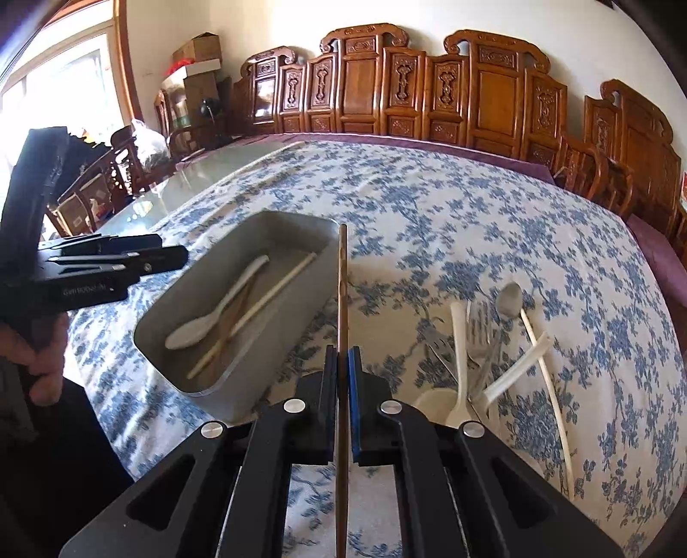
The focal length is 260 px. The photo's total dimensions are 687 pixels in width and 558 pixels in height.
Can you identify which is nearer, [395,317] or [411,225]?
[395,317]

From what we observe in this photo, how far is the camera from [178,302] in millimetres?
226

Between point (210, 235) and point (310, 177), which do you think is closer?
point (210, 235)

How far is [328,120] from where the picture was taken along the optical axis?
1.287 m

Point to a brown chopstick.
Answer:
(342, 274)

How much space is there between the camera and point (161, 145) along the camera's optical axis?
1.361 meters

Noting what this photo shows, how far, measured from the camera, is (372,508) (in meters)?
0.127

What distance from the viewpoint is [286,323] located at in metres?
0.198

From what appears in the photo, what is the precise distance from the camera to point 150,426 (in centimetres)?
16.7

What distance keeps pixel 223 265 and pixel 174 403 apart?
0.156m

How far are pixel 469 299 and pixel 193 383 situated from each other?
0.901 feet

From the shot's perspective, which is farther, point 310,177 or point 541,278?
point 310,177

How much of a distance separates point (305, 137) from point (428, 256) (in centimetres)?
129.8

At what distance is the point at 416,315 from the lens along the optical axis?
0.778 ft

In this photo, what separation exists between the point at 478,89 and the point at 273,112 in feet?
4.138

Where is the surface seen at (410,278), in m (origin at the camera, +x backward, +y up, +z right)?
(-0.271, 0.012, 0.072)

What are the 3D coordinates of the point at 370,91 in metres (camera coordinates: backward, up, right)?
(-1.093, 1.036, 0.148)

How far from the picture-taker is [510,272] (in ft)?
0.871

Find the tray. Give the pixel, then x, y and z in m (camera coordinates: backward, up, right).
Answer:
[241, 399], at (-0.167, -0.078, -0.072)
